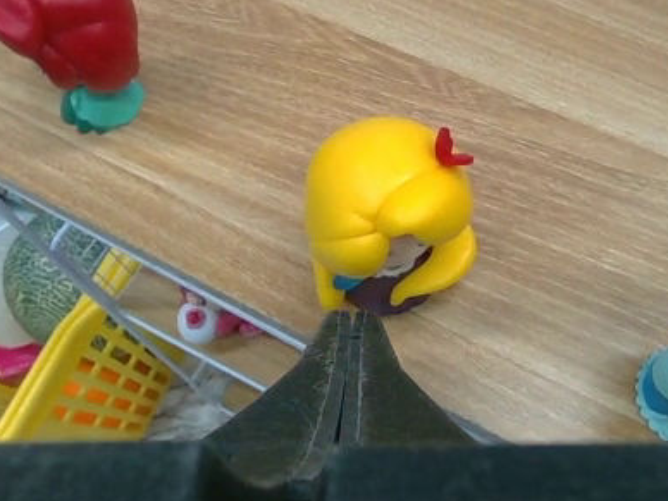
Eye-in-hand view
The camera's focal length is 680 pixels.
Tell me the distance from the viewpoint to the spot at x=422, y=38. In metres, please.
It's about 0.213 m away.

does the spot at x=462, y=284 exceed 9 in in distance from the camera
no

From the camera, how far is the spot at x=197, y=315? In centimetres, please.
It's 33.1 cm away.

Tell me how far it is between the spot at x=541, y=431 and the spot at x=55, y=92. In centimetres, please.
roughly 17.4 cm

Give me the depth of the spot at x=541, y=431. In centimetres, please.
It's about 16.0 cm away.

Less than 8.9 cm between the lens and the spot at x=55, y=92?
no

